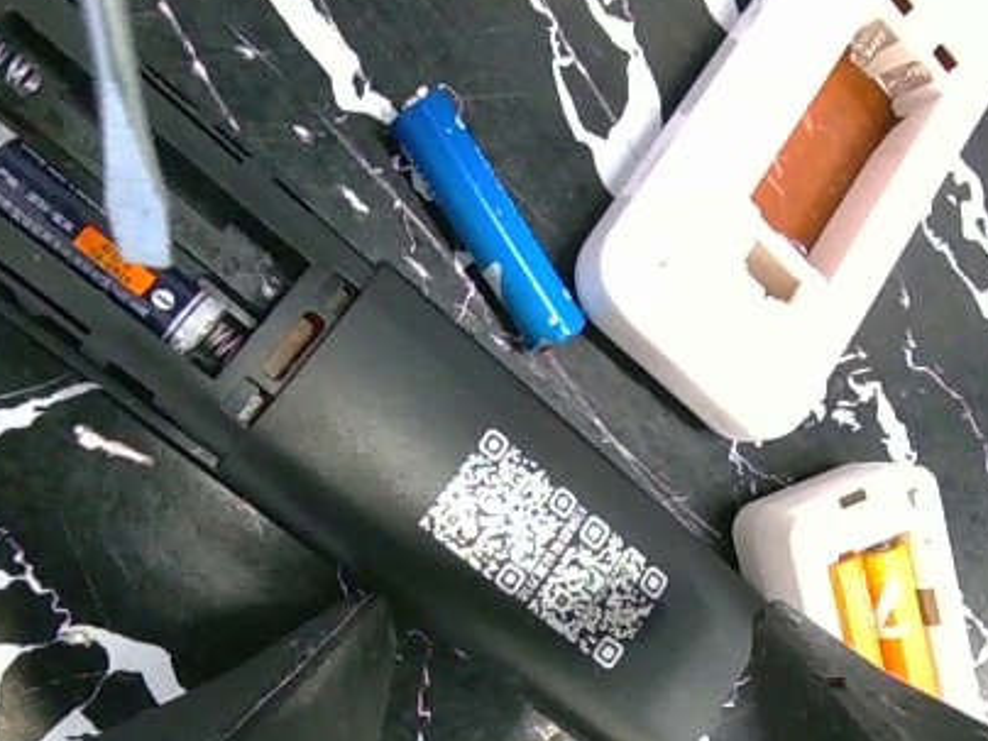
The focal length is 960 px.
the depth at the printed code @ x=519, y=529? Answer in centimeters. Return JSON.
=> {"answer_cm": 14.7}
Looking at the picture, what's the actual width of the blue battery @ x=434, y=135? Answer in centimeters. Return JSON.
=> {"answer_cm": 1.0}
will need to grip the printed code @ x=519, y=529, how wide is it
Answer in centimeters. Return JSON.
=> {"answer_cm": 1.8}
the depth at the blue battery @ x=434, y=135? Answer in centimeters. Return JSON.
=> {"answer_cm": 14.5}
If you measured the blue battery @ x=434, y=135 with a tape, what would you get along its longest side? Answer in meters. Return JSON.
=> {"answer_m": 0.043}
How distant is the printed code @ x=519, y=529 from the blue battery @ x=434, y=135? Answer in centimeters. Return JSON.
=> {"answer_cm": 6.1}
